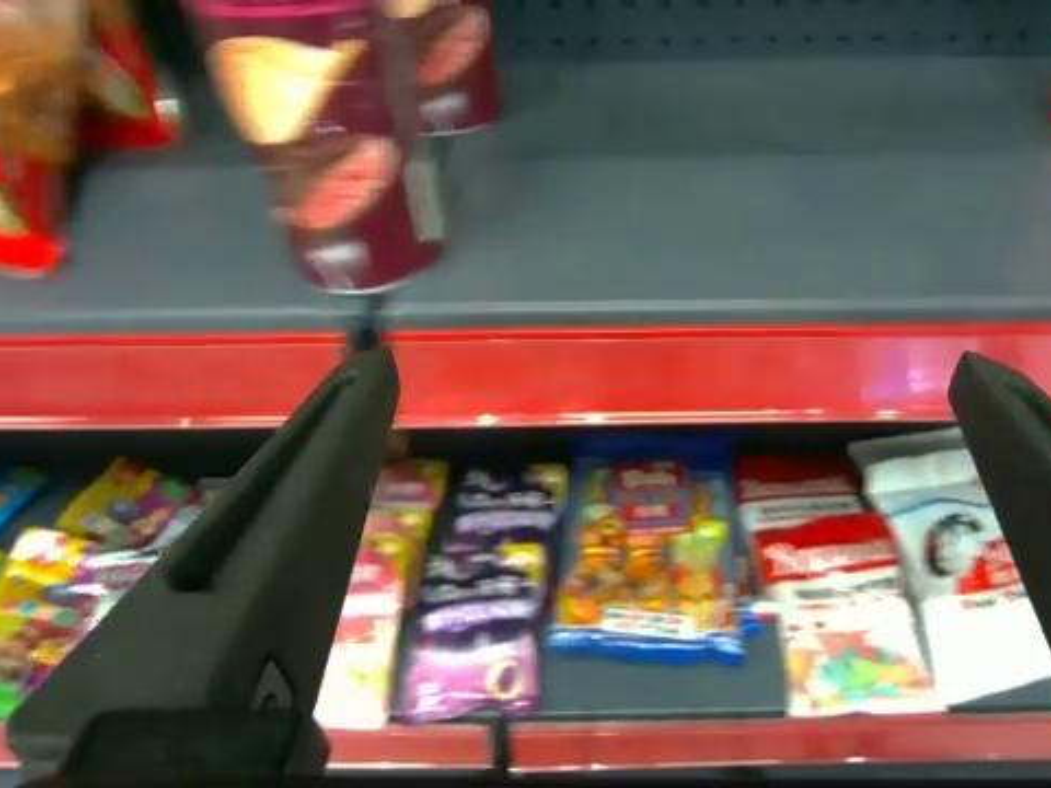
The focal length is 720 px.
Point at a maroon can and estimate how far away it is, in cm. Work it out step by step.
Location: (312, 73)
Endpoints: (257, 154), (415, 101)
Size in the image = √((415 - 257)² + (154 - 101)²) = 167 px
Physical size ≈ 6.2 cm
Depth = focal length × physical size / size in the image = 720 × 6.2 / 167 = 26.7 cm
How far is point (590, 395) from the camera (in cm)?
29.6
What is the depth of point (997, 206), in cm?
35.4
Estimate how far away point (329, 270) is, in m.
0.299
